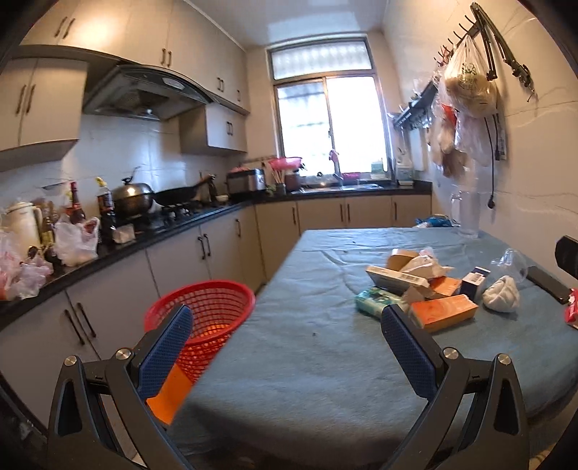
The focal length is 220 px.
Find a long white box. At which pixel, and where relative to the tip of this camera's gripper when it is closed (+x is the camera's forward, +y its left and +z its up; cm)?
(396, 278), offset (16.8, -16.2, -2.1)

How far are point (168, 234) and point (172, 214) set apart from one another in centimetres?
23.6

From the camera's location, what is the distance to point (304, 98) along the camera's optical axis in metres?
2.037

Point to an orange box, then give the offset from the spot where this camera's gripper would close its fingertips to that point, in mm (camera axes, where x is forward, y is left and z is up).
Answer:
[443, 311], offset (101, -208, -59)

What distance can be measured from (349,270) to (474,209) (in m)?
0.513

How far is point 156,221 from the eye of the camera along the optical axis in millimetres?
1042

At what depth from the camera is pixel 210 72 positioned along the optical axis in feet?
4.248

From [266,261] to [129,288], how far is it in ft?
4.367

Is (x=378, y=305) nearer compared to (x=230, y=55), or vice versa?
(x=378, y=305)

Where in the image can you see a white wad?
[501,298]

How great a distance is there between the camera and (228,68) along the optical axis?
5.070ft

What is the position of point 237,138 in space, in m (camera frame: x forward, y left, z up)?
(1.990, 0.487, 1.007)

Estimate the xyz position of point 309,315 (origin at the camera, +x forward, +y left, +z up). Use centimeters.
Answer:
(31.3, -3.2, -11.0)

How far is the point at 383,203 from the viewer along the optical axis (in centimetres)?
153.5

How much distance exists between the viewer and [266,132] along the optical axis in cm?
211.6

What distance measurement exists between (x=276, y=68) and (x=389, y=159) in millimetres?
1642

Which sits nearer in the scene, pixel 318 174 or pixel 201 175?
pixel 201 175

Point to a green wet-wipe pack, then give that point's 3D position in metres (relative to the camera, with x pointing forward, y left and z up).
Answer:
(375, 302), at (0.290, -0.126, -0.088)

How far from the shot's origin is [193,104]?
119.6 centimetres

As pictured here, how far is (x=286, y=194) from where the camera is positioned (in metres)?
1.731

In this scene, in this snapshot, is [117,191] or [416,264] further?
[117,191]

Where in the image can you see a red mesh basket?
[202, 315]
